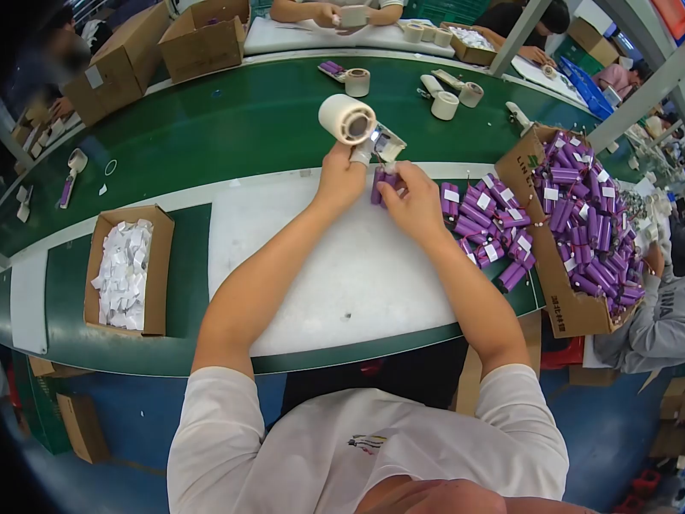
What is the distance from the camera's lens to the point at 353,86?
50.2 centimetres

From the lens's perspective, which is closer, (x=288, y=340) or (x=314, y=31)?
(x=288, y=340)

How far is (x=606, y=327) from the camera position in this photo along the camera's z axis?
0.862 feet

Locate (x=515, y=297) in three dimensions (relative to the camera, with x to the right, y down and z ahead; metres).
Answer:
(0.338, 0.083, 0.435)

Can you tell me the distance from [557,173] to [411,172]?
300mm

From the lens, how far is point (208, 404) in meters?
0.204

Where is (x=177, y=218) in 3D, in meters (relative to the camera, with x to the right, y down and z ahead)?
(-0.307, -0.069, 0.414)

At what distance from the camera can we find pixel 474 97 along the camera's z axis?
533 mm

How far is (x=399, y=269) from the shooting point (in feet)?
1.379

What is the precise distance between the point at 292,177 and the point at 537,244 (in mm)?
493

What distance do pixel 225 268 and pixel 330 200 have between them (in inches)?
8.04

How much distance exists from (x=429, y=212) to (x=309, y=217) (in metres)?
0.161

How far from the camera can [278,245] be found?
343 millimetres

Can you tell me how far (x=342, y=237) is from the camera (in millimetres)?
430

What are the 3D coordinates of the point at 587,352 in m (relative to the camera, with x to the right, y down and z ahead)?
(0.978, 0.402, 0.661)

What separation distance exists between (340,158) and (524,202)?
37.5 cm

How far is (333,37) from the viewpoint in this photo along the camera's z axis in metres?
0.534

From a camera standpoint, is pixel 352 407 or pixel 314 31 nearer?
pixel 352 407

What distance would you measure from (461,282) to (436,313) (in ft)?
0.230

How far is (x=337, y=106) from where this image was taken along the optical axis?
276 mm
